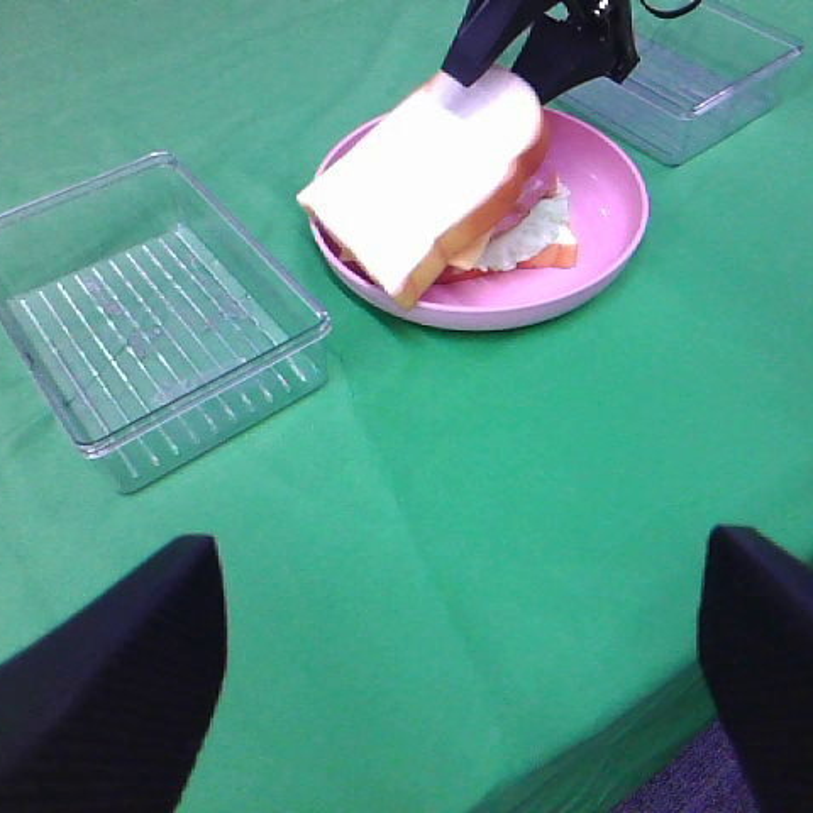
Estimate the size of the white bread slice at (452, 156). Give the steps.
Actual size ≈ 13.0 cm
Edge pixels: (353, 252), (527, 86)
Apparent size = √((527 − 353)² + (252 − 86)²) = 240 px
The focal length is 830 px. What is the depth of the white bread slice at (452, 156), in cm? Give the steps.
Distance = focal length × actual size ÷ apparent size = 830 × 13.0 ÷ 240 = 45.0 cm
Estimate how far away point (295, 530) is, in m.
0.404
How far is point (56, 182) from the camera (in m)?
0.580
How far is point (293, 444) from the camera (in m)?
0.436
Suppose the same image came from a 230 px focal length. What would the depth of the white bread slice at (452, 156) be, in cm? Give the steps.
Distance = focal length × actual size ÷ apparent size = 230 × 13.0 ÷ 240 = 12.5 cm
